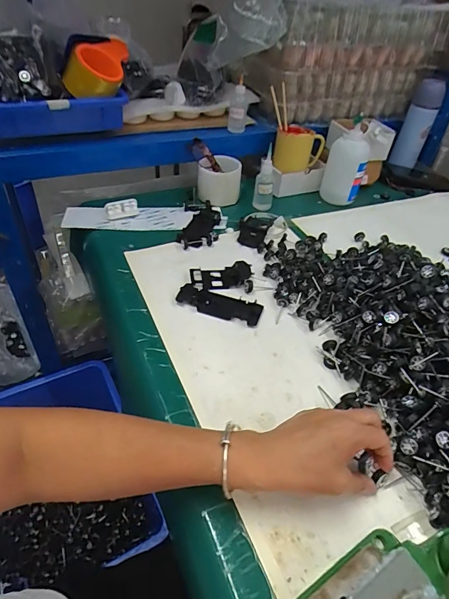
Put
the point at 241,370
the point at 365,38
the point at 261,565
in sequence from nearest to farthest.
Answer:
the point at 261,565 < the point at 241,370 < the point at 365,38

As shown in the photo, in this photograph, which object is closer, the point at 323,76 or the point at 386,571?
the point at 386,571

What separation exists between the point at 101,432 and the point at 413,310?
392 mm

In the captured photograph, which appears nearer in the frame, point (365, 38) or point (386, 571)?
point (386, 571)

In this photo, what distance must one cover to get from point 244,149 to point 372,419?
0.64 meters

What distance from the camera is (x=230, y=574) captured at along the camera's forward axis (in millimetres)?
323

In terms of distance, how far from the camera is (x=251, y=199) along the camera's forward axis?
2.525 feet

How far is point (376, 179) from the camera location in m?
0.88

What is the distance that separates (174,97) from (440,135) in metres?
0.77

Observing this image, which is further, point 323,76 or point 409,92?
point 409,92

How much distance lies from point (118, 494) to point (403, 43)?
3.339ft

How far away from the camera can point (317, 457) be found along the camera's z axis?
33.2 cm

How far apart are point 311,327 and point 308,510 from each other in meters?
0.24

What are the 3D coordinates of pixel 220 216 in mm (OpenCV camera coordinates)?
(-7, -159, 732)

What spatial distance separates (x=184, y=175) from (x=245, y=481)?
1.05 meters

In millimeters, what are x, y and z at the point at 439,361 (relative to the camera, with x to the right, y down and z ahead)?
(243, 70, 429)

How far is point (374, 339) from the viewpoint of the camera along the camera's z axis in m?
0.48

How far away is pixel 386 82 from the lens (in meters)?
0.89

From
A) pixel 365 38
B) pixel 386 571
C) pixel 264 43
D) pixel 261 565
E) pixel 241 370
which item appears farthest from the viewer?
pixel 365 38

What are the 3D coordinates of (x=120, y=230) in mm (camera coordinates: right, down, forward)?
(-193, -130, 709)

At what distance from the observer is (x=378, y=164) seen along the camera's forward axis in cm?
86.6

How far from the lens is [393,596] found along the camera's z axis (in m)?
0.28

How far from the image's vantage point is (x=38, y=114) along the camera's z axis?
0.66m
